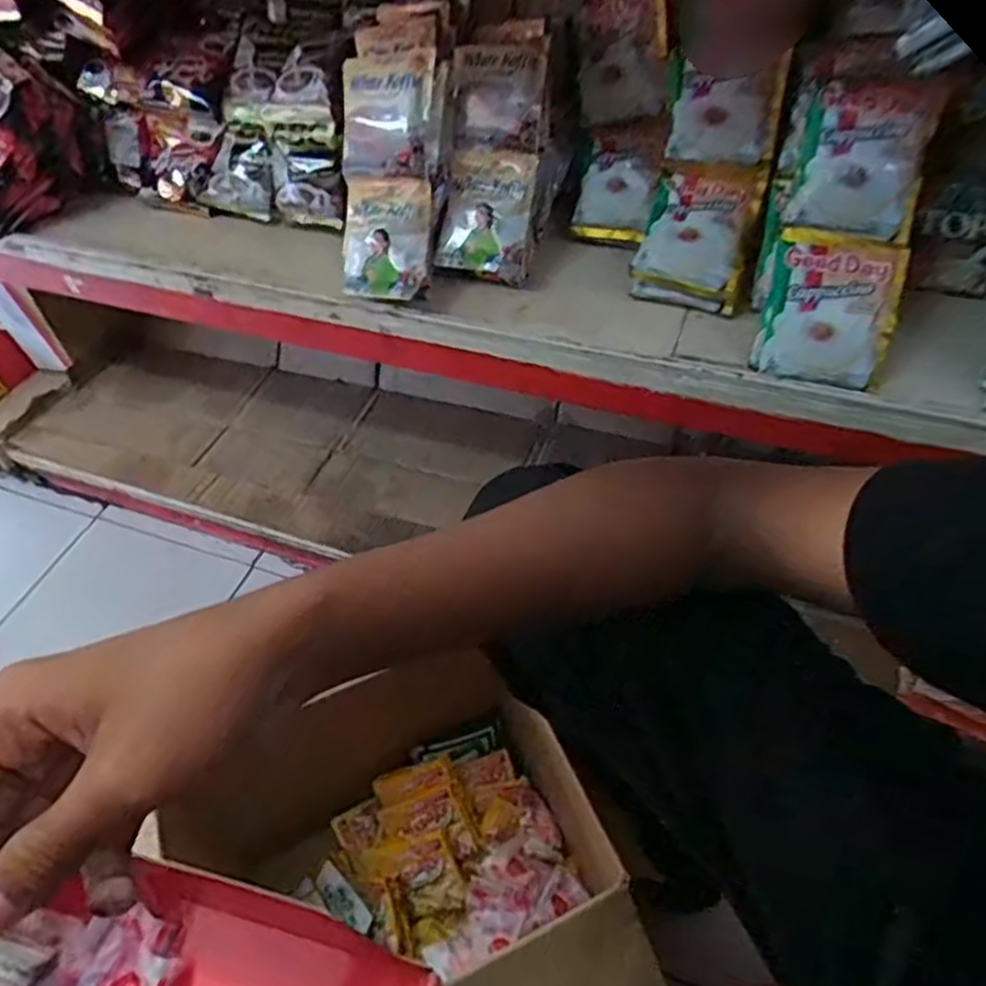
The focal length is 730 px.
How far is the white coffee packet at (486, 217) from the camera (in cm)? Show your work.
Endpoints: (504, 150), (481, 277)
True size ≈ 12.0 cm
Size in the image = √((504 - 481)² + (277 - 150)²) = 129 px
Distance = focal length · true size / size in the image = 730 · 12.0 / 129 = 67.9 cm
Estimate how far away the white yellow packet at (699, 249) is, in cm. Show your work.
Endpoints: (711, 165), (680, 306)
True size ≈ 13.0 cm
Size in the image = √((711 - 680)² + (306 - 165)²) = 144 px
Distance = focal length · true size / size in the image = 730 · 13.0 / 144 = 65.9 cm
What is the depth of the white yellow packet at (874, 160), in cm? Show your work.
Endpoints: (885, 79), (843, 234)
True size ≈ 12.6 cm
Size in the image = √((885 - 843)² + (234 - 79)²) = 161 px
Distance = focal length · true size / size in the image = 730 · 12.6 / 161 = 57.1 cm
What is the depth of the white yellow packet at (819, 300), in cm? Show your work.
Endpoints: (843, 236), (815, 382)
True size ≈ 11.5 cm
Size in the image = √((843 - 815)² + (382 - 236)²) = 149 px
Distance = focal length · true size / size in the image = 730 · 11.5 / 149 = 56.3 cm
